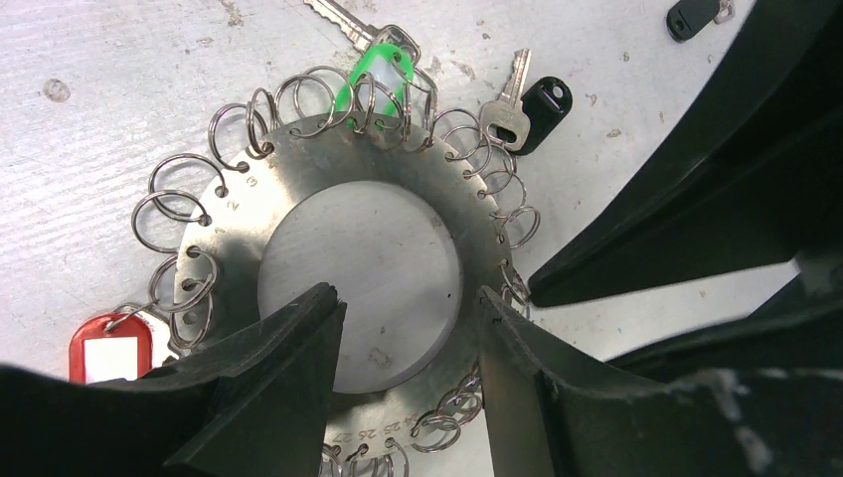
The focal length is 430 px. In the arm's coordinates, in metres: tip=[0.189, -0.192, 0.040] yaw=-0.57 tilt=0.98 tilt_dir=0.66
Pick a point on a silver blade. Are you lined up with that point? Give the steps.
Silver blade: at (510, 96)
Where the gripper would land if lowered vertically: (372, 284)
Offset right in the image ≈ 0.066 m
Offset up in the image ≈ 0.088 m
Image right, in the arm's axes = (cos(yaw), sin(yaw)) = (cos(-0.57), sin(-0.57)) = (0.842, -0.540)
Image up, in the arm's axes = (-sin(yaw), cos(yaw)) = (0.540, 0.842)
Move = offset right × image right + offset up × image up = 0.066 × (0.842, -0.540) + 0.088 × (0.540, 0.842) = (0.103, 0.038) m
New position = tip + move = (0.189, -0.192) + (0.103, 0.038) = (0.292, -0.154) m
Distance to move = √(0.103² + 0.038²) = 0.110 m
Lined up (within 0.02 m)? 0.110 ≥ 0.02, so no
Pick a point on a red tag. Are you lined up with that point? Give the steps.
Red tag: at (109, 355)
Where the gripper would land if lowered vertically: (372, 284)
Offset right in the image ≈ -0.091 m
Offset up in the image ≈ -0.021 m
Image right, in the arm's axes = (cos(yaw), sin(yaw)) = (cos(-0.57), sin(-0.57)) = (0.842, -0.540)
Image up, in the arm's axes = (-sin(yaw), cos(yaw)) = (0.540, 0.842)
Move = offset right × image right + offset up × image up = -0.091 × (0.842, -0.540) + (-0.021) × (0.540, 0.842) = (-0.088, 0.031) m
New position = tip + move = (0.189, -0.192) + (-0.088, 0.031) = (0.101, -0.161) m
Distance to move = √((-0.088)² + 0.031²) = 0.093 m
Lined up (within 0.02 m)? 0.093 ≥ 0.02, so no
